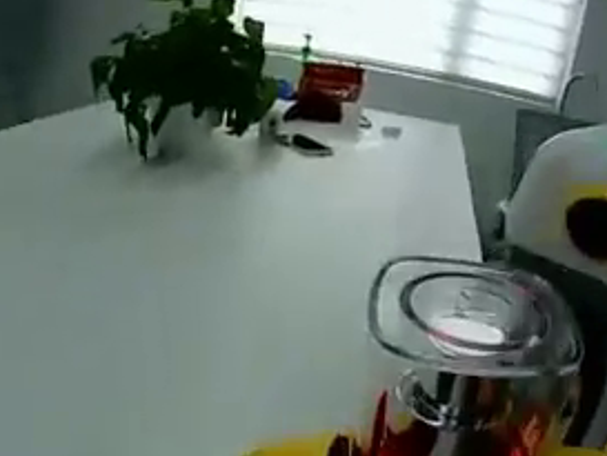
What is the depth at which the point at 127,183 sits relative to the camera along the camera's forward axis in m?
0.784

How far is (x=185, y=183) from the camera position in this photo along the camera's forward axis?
0.818 metres

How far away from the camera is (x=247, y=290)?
52.1 centimetres

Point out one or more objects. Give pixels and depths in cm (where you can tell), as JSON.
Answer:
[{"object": "potted plant", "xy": [185, 78], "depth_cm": 82.7}, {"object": "white table", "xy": [47, 301], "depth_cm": 45.0}, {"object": "skincare bottle", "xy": [465, 434]}]

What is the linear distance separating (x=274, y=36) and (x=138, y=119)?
5.671 ft

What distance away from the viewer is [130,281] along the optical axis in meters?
0.510

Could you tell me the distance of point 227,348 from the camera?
42.4cm

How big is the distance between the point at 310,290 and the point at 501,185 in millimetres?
2069

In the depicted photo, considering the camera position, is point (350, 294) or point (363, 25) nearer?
point (350, 294)

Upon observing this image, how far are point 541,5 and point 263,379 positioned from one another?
7.721 feet

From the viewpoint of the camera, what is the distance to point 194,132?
3.091ft

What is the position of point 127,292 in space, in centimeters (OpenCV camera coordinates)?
(-19.6, 6.7, 48.8)

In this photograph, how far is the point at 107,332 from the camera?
0.423 meters

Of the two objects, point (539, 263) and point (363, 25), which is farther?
point (363, 25)

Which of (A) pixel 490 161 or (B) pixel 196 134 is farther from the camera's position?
(A) pixel 490 161

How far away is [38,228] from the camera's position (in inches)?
23.41

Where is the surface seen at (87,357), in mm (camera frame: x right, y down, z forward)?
(-203, 111, 386)

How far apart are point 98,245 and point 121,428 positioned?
0.308 metres
